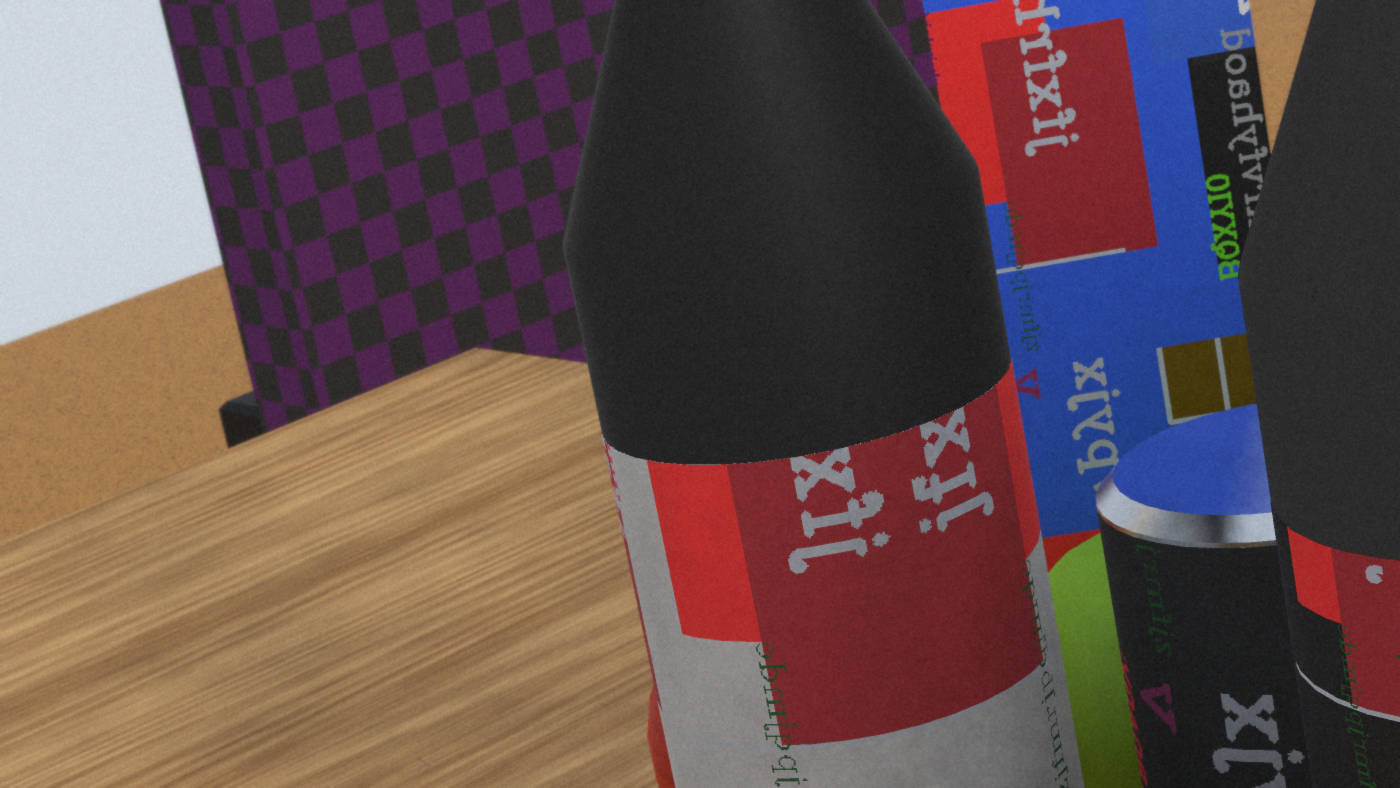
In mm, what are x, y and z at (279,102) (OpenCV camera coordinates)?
(-212, -147, 1622)

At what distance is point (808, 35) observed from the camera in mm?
549

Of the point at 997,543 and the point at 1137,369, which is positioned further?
the point at 1137,369

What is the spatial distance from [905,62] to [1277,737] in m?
0.149

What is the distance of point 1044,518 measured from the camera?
75.3 cm

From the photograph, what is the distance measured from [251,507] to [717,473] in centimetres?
57.2

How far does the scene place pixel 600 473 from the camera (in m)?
1.067

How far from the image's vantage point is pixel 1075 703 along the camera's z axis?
0.694 m

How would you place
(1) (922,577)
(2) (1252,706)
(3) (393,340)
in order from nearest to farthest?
(1) (922,577) → (2) (1252,706) → (3) (393,340)

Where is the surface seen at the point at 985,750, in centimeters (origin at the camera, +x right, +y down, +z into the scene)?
(5.1, 6.4, 57.4)

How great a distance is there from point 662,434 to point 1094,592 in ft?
0.557

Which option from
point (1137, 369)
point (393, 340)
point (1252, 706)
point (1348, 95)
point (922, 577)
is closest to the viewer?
point (1348, 95)

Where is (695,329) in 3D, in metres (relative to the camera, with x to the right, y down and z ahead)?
(-0.001, -0.011, 0.549)

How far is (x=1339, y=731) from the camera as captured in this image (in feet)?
1.563

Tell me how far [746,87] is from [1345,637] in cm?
14.5

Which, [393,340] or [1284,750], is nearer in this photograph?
[1284,750]

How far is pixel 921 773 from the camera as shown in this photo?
0.570m

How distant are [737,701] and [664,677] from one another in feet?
0.067

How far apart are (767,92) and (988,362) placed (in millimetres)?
64

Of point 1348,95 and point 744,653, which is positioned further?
point 744,653

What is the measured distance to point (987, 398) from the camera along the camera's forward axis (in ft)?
1.860

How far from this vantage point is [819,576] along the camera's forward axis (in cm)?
55.8

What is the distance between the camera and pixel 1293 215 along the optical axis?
0.457m
